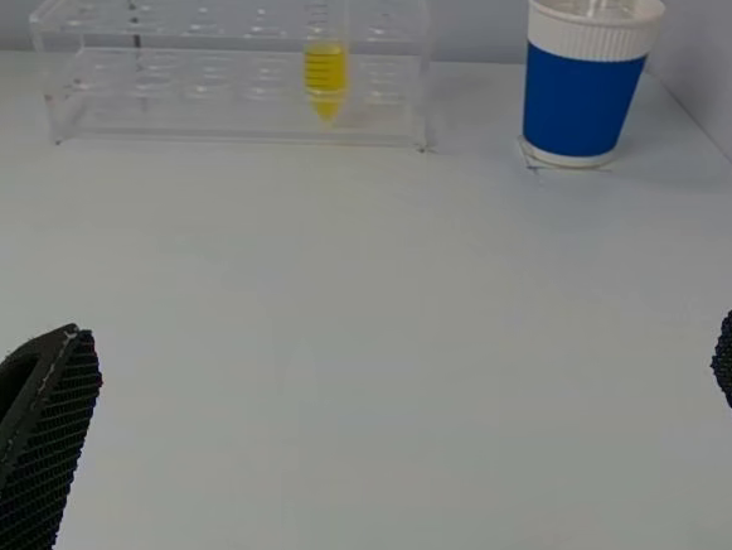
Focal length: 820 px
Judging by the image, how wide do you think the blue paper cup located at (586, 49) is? About 2.4 inches.
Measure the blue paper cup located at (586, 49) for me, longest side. About 3.5 inches.
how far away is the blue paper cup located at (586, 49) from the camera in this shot About 17.8 inches.
